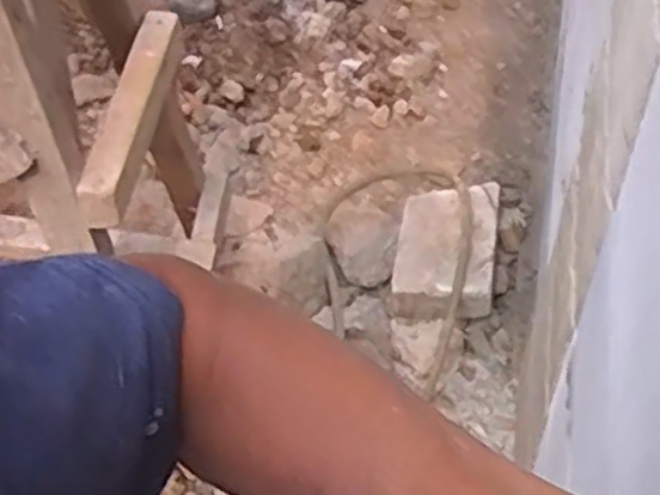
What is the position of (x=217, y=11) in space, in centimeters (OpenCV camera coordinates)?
(-26.0, -54.4, 201.0)

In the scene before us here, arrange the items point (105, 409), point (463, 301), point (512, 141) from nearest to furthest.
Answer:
point (105, 409), point (463, 301), point (512, 141)

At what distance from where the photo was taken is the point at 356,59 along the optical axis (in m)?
2.013

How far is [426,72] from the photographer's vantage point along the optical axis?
2045 millimetres

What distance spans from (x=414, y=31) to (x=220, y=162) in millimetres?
608

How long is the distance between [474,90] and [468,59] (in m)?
0.091

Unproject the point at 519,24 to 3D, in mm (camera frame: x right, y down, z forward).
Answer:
(475, -559, 2147)

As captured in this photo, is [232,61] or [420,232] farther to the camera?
[232,61]

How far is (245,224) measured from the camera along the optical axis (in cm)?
186.0

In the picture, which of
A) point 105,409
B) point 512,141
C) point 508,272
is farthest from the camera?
point 512,141

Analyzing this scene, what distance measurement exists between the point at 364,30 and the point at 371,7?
0.261 feet

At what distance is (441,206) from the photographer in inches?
69.38

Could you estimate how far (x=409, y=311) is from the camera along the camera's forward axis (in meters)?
1.648

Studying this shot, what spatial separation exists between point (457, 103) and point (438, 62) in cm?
12.2

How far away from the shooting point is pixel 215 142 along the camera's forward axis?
1.885 metres

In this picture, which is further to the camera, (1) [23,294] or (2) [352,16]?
(2) [352,16]

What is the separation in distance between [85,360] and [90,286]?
33 mm

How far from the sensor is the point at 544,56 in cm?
207.9

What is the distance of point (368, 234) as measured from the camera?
1649 mm

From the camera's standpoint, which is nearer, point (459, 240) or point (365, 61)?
point (459, 240)

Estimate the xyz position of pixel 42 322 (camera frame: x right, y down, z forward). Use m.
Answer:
(-0.085, 0.022, 0.262)

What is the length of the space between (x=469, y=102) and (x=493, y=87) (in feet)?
0.234

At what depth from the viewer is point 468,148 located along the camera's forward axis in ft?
6.515
